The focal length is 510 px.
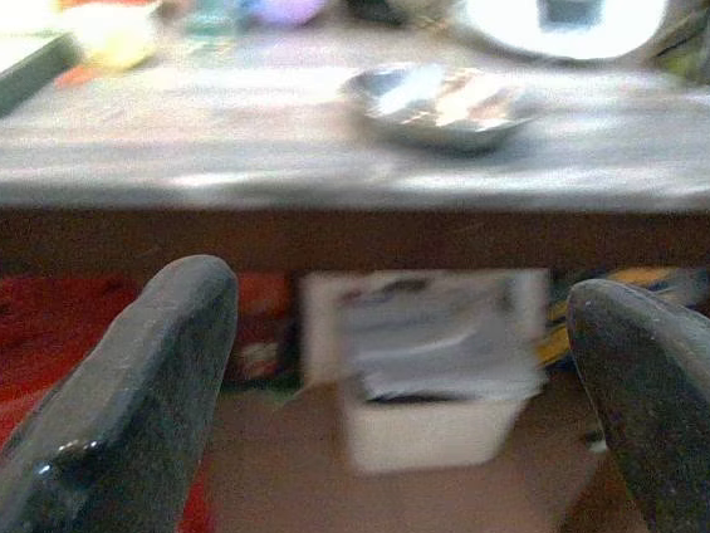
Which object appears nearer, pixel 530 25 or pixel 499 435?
pixel 530 25

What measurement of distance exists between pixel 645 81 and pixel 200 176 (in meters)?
0.67

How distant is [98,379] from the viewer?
0.06m

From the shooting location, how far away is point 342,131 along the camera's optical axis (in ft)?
1.45

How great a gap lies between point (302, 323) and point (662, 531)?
0.98m

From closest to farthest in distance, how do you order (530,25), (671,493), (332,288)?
(671,493)
(530,25)
(332,288)

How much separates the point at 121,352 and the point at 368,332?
33.29 inches

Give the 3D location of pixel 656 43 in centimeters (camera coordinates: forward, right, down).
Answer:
(76.1, 46.3, -34.3)

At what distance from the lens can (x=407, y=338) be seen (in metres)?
0.90

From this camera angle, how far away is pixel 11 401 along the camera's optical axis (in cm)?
52.8

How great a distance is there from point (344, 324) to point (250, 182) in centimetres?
58.5

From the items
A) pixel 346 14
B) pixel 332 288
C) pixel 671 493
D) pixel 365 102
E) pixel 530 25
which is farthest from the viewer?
pixel 332 288

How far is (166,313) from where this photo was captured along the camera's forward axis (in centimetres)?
7.6

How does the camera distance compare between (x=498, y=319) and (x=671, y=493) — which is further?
(x=498, y=319)

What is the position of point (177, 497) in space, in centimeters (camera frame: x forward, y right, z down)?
(7.6, -2.6, 3.4)

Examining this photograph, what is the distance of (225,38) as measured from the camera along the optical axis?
0.62 metres

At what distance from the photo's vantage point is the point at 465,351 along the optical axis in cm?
89.5

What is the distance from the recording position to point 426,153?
0.41 metres

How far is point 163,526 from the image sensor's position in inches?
2.85

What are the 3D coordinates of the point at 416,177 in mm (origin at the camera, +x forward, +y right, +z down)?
(377, 46, -66)

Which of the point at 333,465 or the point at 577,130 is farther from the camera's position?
the point at 333,465

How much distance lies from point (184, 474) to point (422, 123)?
354 millimetres
